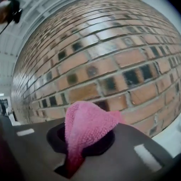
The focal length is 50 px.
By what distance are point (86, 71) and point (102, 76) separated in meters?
0.049

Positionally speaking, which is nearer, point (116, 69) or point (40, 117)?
point (116, 69)

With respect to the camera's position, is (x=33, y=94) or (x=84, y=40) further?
(x=33, y=94)

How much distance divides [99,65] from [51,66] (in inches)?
8.05

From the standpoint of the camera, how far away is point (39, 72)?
21.2 cm

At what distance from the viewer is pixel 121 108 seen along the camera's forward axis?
14.8 centimetres

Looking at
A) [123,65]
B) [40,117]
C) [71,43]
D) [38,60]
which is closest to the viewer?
[123,65]

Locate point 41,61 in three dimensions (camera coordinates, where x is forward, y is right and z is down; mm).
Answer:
(206, -278, -169)

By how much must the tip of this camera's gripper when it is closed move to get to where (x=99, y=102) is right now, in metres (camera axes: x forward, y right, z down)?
(0.054, 0.051, -0.016)

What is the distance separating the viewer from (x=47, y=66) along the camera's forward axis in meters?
0.195

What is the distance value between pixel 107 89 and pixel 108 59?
0.298 feet

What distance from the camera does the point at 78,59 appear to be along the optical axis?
0.539ft

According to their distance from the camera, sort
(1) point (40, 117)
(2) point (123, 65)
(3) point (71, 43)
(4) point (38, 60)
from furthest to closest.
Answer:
(1) point (40, 117)
(4) point (38, 60)
(3) point (71, 43)
(2) point (123, 65)

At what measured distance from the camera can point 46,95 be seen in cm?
20.6

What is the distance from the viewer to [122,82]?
0.144 meters

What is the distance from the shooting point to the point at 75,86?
172 mm

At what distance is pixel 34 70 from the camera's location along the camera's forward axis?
0.223m

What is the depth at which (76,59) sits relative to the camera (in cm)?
16.5

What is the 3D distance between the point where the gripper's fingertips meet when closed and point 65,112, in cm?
11.7

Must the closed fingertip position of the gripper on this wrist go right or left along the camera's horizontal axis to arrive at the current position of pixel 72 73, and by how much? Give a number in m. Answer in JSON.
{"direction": "left", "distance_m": 0.037}

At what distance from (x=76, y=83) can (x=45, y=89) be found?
0.173 metres

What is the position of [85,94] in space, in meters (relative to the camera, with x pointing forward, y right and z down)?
(0.167, -0.017, 0.012)

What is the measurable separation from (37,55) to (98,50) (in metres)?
0.409

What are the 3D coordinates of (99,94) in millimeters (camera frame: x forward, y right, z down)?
(158, 28, 11)

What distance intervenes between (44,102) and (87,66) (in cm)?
27.4

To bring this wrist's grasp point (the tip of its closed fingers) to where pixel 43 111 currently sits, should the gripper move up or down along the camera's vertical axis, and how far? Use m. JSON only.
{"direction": "down", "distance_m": 0.071}

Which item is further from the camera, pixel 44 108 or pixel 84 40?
pixel 44 108
